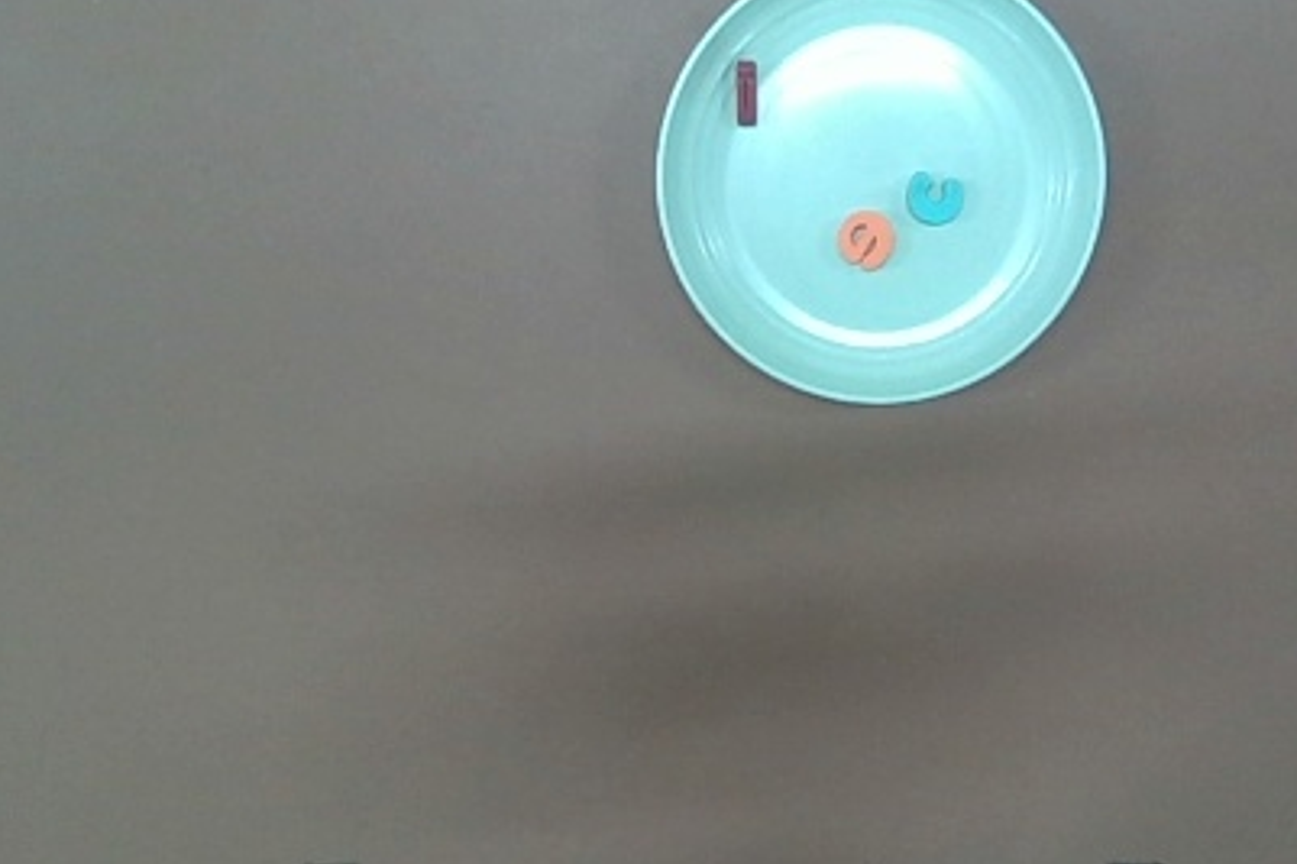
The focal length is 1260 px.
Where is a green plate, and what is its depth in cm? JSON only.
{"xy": [839, 46], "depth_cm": 55.6}
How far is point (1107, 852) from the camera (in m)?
0.643
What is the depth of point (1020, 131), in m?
0.561
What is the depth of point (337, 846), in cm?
63.9
